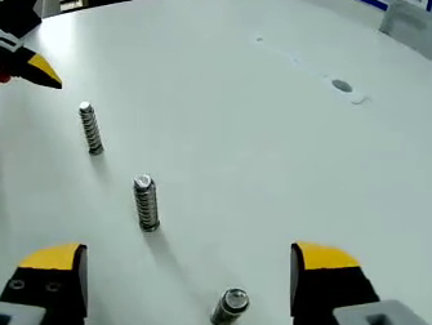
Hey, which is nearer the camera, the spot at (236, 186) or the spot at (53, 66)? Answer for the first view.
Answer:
the spot at (236, 186)
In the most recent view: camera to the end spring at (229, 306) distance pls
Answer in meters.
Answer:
0.125 metres
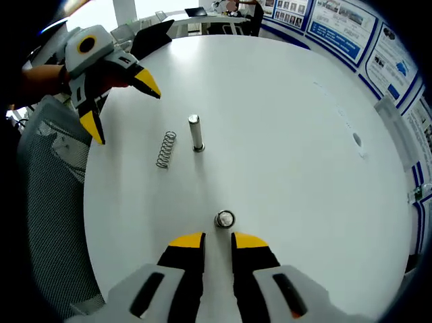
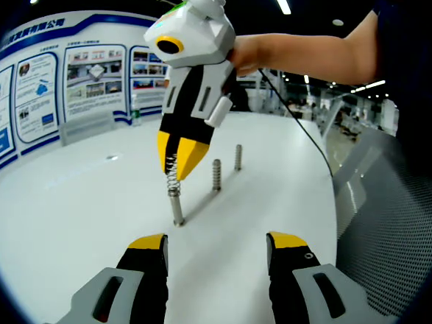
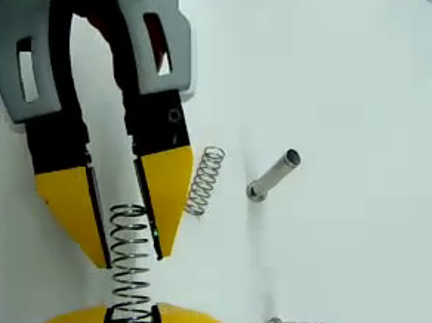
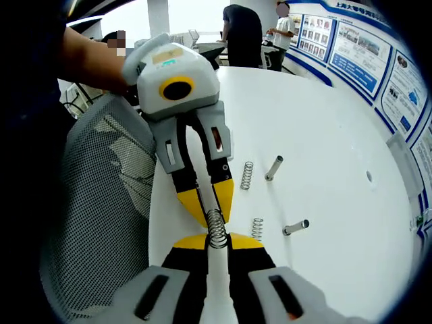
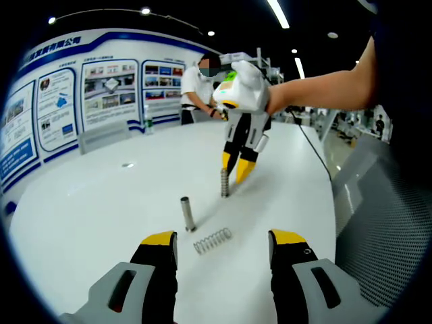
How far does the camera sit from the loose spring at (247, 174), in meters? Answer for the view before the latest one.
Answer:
0.255 metres
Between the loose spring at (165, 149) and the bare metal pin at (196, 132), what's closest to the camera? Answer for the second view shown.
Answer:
the bare metal pin
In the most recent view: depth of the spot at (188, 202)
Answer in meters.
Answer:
0.172 metres
